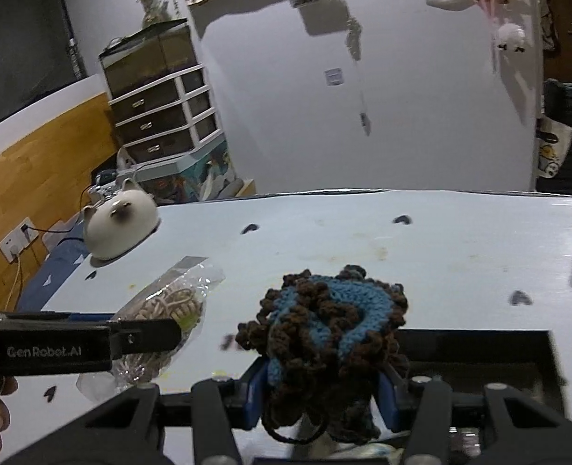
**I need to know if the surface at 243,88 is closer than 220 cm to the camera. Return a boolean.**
True

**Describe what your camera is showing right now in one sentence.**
A gripper holds a fuzzy brown and blue knitted item over a white table, with an open black box below it, a clear plastic bag to the left, and a small drawer unit at the back.

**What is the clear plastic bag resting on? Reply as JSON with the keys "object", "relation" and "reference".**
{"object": "clear plastic bag", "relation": "on", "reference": "white table"}

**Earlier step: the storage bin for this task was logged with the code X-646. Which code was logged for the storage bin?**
The storage bin was logged with the code X-646.

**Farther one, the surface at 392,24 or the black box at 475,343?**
The surface at 392,24

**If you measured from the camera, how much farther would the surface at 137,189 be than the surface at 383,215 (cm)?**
About 16.2 cm

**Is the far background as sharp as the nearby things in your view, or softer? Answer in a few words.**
Slightly softer than the nearby things.

